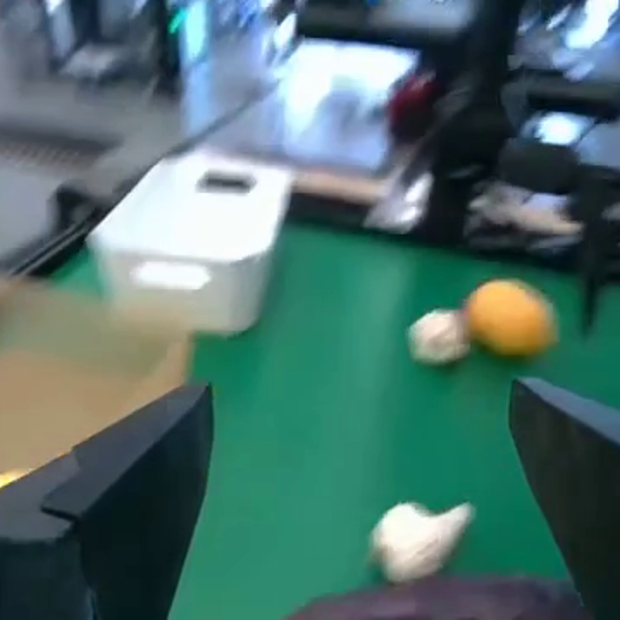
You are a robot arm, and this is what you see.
Seen from the camera, to align the gripper with the fruit at (508, 310), should I move the gripper left or right?
right
If the robot's rightward approach in the camera view was meant to end in line with the garlic bulb at (417, 534), which error did it make, stopped short or overshot?
stopped short
Does the fruit at (508, 310) fail to be nearer the lens than the garlic bulb at (417, 534)?
yes
Nudging the fruit at (508, 310) sideways with fingers on its left side in the camera's view: away from the gripper or toward the gripper?
away from the gripper
If a sonar at the camera pinged, whose echo would come back first, the garlic bulb at (417, 534) or the fruit at (508, 310)?
the garlic bulb
Hooking the garlic bulb at (417, 534) and towing it leftward across the picture would take it which way, toward the centre or away from the centre?
toward the centre
